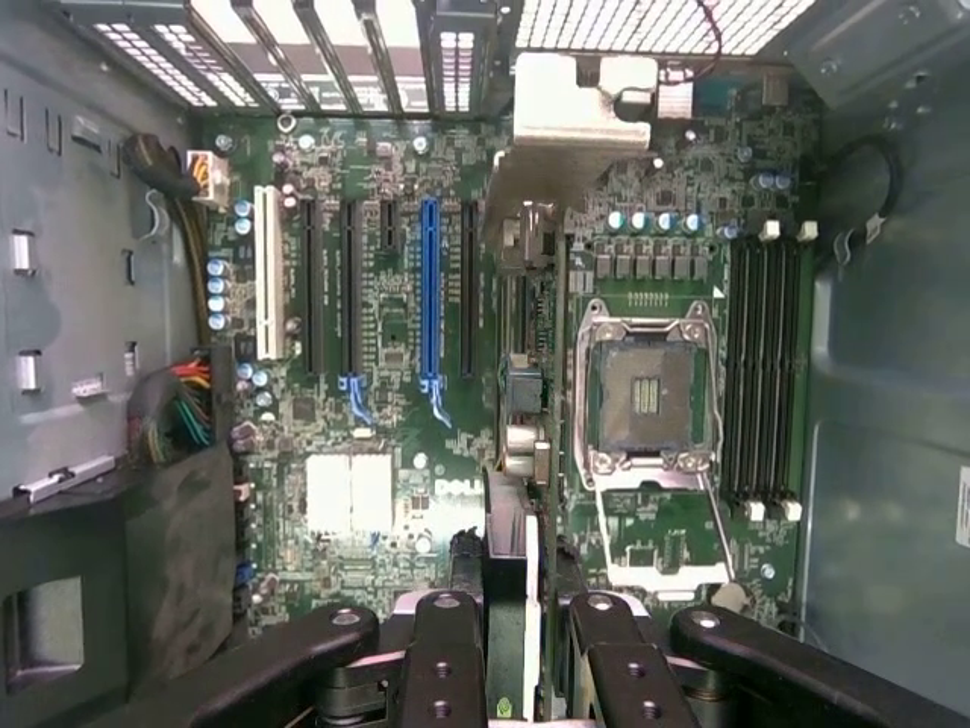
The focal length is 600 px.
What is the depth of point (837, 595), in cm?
30.3
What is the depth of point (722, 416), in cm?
32.6
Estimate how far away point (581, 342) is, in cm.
31.8
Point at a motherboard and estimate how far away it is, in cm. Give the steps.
Pixel: (379, 322)
Edge pixels: (238, 364), (805, 353)
Span in the image = √((805 - 238)² + (364 - 353)²) = 567 px
Actual span ≈ 30.3 cm
Distance from the camera = focal length · actual span / span in the image = 600 · 30.3 / 567 = 32.1 cm
